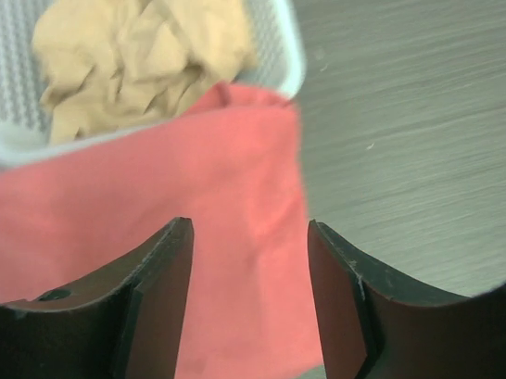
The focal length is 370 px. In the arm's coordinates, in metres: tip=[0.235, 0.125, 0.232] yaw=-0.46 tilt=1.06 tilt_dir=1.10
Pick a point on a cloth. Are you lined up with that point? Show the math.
Cloth: at (142, 35)
Where the gripper would land if lowered vertically: (250, 239)
Offset right in the picture ≈ -0.102 m
Offset up in the picture ≈ 0.193 m
Picture right, in the arm's axes = (cos(yaw), sin(yaw)) = (cos(-0.46), sin(-0.46)) = (0.896, -0.444)
Picture up, in the arm's axes = (-sin(yaw), cos(yaw)) = (0.444, 0.896)
Move = offset right · picture right + offset up · picture up = -0.102 · (0.896, -0.444) + 0.193 · (0.444, 0.896) = (-0.006, 0.218) m
Target = tip + move = (0.235, 0.125) + (-0.006, 0.218) = (0.229, 0.343) m
Distance to move = √((-0.006)² + 0.218²) = 0.218 m
Lined up (within 0.02 m)? 0.218 ≥ 0.02, so no
